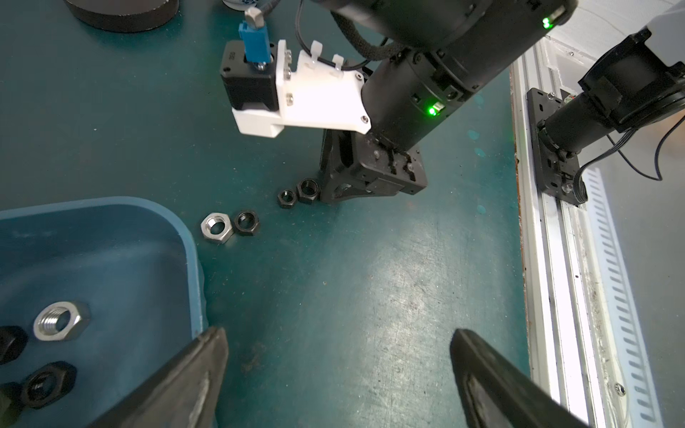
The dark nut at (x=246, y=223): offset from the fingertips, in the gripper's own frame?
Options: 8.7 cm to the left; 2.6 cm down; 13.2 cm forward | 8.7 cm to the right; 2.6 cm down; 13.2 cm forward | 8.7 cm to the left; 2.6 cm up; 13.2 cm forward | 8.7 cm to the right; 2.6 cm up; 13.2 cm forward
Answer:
8.7 cm to the left; 2.6 cm down; 13.2 cm forward
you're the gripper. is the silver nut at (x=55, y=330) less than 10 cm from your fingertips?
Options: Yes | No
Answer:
No
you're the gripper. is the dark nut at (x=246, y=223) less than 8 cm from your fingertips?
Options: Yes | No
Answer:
No
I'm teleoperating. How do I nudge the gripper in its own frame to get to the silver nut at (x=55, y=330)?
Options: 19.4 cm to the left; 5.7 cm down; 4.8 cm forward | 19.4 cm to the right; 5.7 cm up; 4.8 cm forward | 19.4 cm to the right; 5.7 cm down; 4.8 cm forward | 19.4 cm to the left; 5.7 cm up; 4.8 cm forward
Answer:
19.4 cm to the left; 5.7 cm down; 4.8 cm forward
